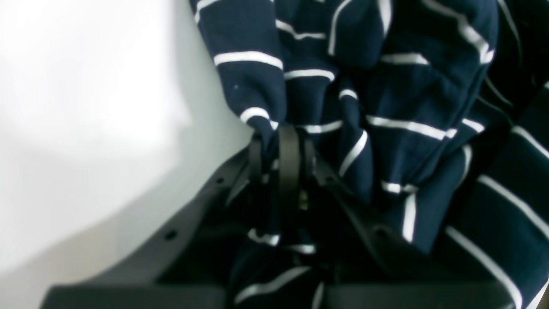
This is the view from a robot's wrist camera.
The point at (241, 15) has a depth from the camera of 10 centimeters.
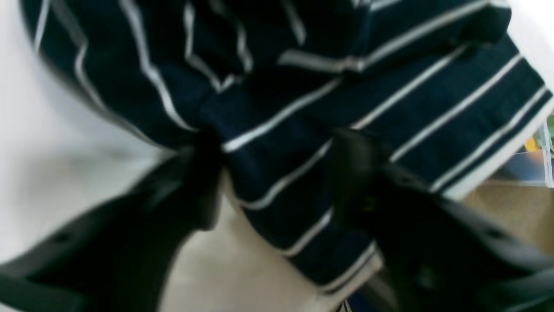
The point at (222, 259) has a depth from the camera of 10 centimeters.
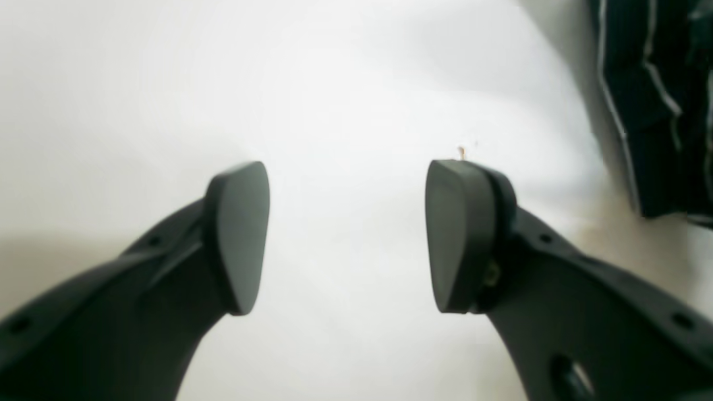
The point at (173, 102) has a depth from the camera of 22 centimeters.
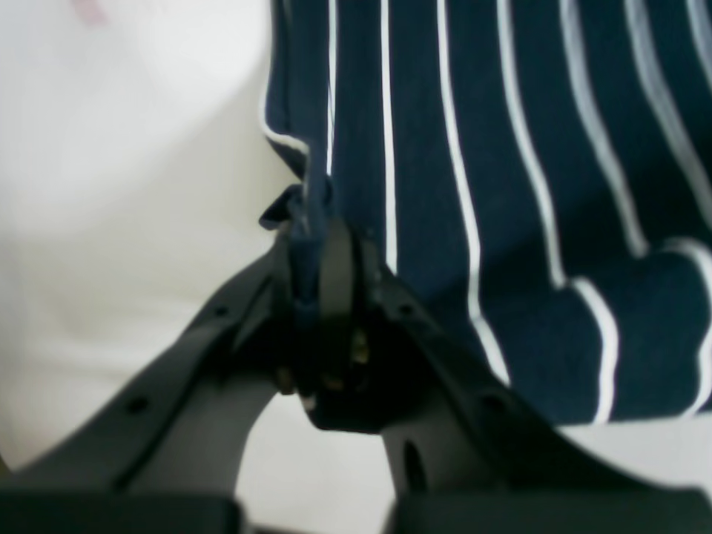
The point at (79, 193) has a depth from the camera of 27 centimeters.
